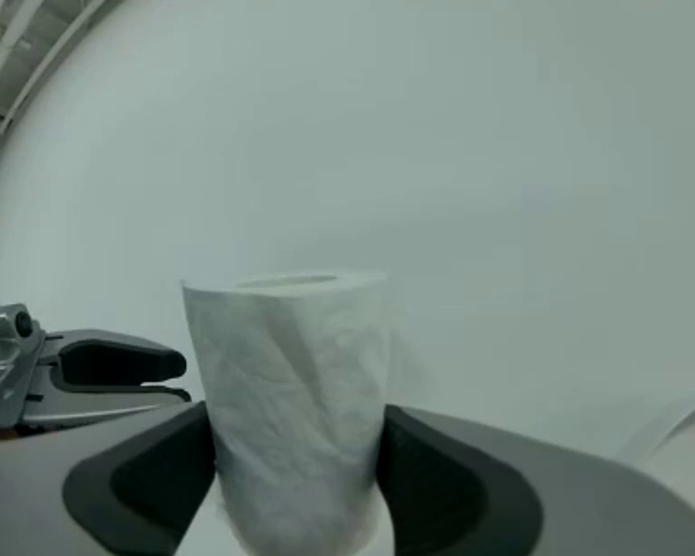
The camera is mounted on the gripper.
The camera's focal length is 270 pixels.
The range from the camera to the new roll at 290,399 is 7.8 centimetres.
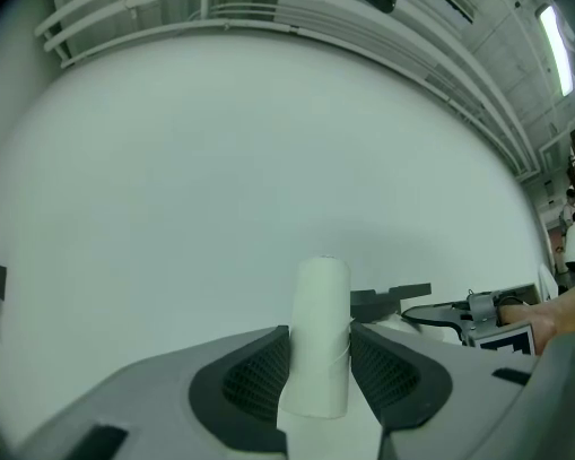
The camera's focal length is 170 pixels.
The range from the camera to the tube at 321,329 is 10.3 centimetres.
